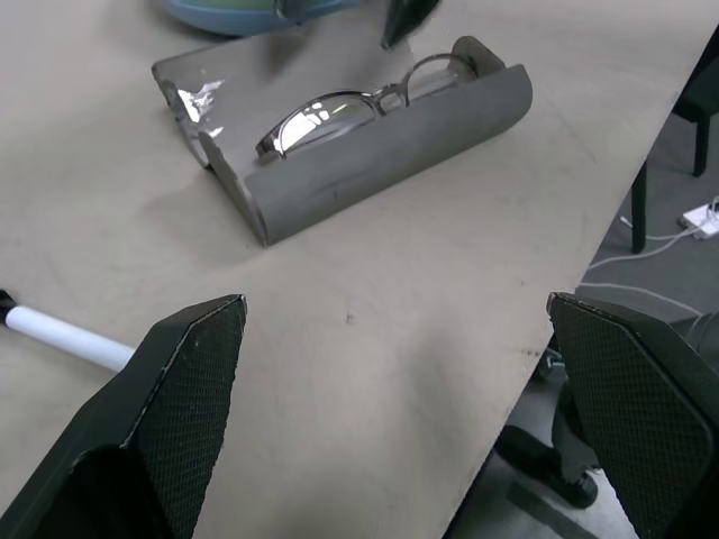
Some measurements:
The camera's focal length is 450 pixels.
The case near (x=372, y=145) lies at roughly 18.6 centimetres from the camera.
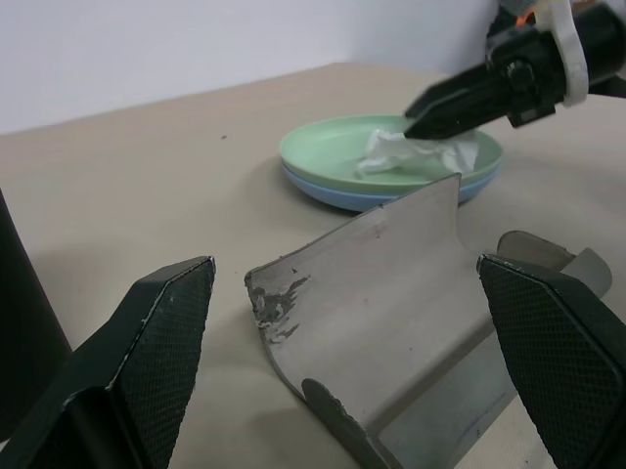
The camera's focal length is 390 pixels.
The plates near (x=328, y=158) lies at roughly 37.6 centimetres from the camera.
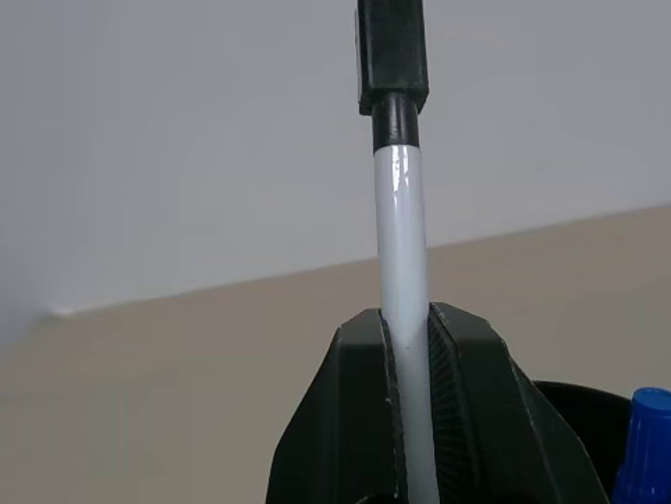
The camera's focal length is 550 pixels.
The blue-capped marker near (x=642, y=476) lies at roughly 12.4 centimetres from the camera.
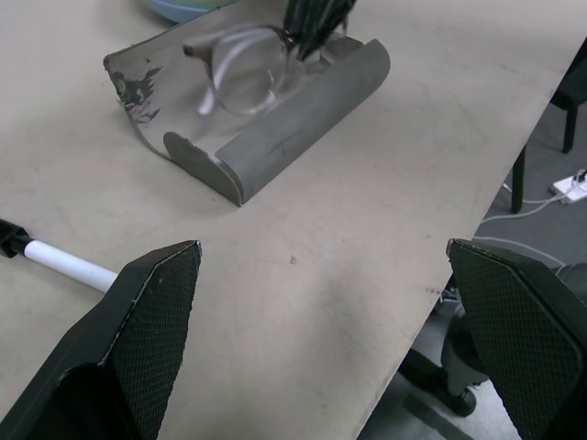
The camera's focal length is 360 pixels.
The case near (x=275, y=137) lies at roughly 18.6 centimetres from the camera.
